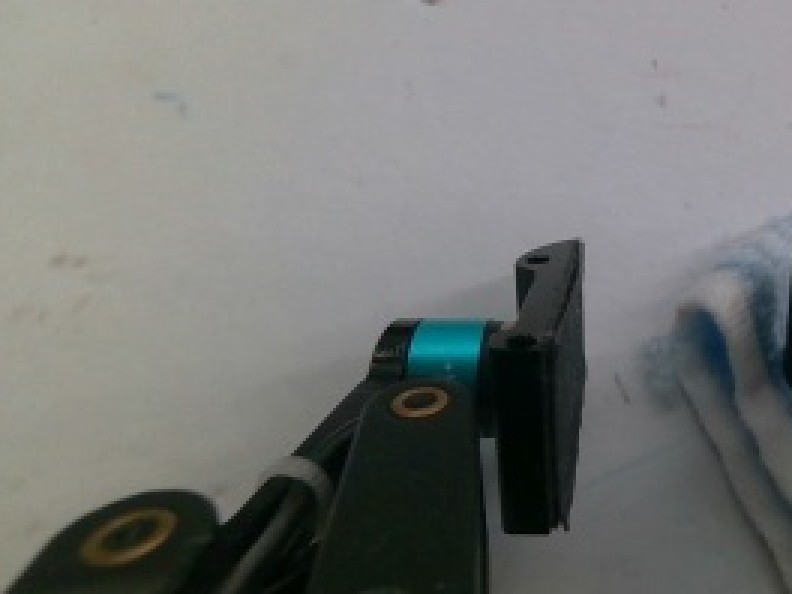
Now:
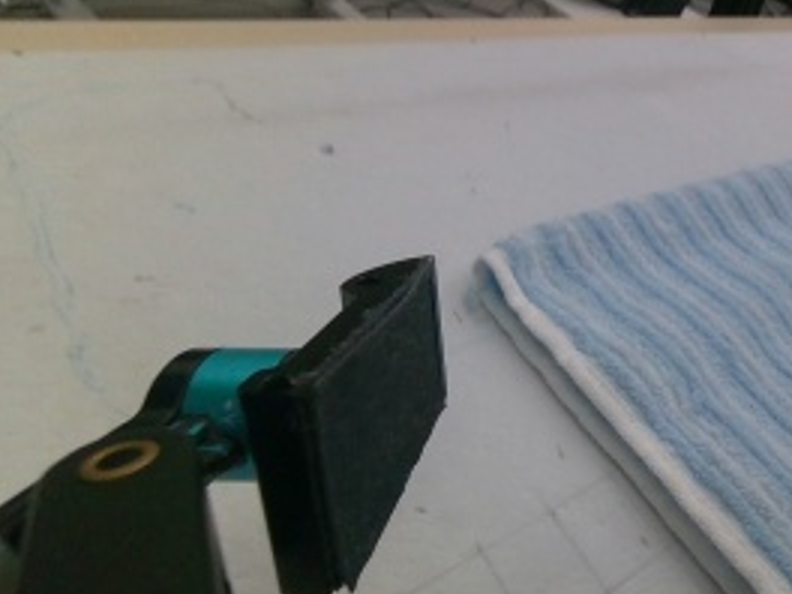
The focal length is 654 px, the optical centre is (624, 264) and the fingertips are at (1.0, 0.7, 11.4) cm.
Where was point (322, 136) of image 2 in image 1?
out of view
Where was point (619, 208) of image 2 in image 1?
out of view
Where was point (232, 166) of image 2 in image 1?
[267, 18]
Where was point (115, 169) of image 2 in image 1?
[70, 11]
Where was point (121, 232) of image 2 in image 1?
[52, 148]
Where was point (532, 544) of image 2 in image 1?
out of view
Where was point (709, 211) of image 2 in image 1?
out of view
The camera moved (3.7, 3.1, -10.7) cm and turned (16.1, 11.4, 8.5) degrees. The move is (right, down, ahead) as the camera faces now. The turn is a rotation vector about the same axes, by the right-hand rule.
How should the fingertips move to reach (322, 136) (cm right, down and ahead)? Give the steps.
Match in image 1: out of view, so can't triangulate
Depth by eye ≈ 26.3 cm
Right of the camera = (x − centre x) × depth / focal length = (322 − 624) × 26.3 / 654 = -12.1 cm
Down from the camera = (y − centre y) × depth / focal length = (136 − 264) × 26.3 / 654 = -5.1 cm
Offset = (right, down, depth) − fingertips = (-12.1, -5.1, 26.3) − (1.0, 0.7, 11.4) = (-13.1, -5.8, 14.9) cm
Between the fingers? no
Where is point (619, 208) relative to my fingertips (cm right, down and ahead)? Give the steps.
Match in image 1: out of view, so can't triangulate
Depth by eye ≈ 25.5 cm
Right of the camera = (x − centre x) × depth / focal length = (619 − 624) × 25.5 / 654 = -0.2 cm
Down from the camera = (y − centre y) × depth / focal length = (208 − 264) × 25.5 / 654 = -2.2 cm
Offset = (right, down, depth) − fingertips = (-0.2, -2.2, 25.5) − (1.0, 0.7, 11.4) = (-1.2, -2.9, 14.1) cm
Between the fingers? no
